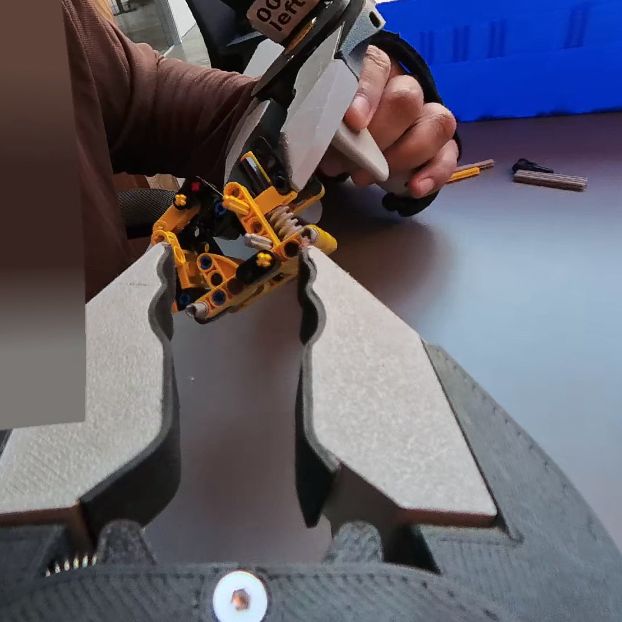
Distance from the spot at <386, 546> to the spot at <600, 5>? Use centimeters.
37cm
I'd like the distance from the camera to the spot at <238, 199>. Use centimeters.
15cm
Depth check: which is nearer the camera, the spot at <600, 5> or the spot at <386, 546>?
The spot at <386, 546>
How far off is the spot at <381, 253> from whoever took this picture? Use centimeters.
29cm
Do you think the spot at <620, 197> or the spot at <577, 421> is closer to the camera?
The spot at <577, 421>
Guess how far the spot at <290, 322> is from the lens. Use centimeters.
26cm
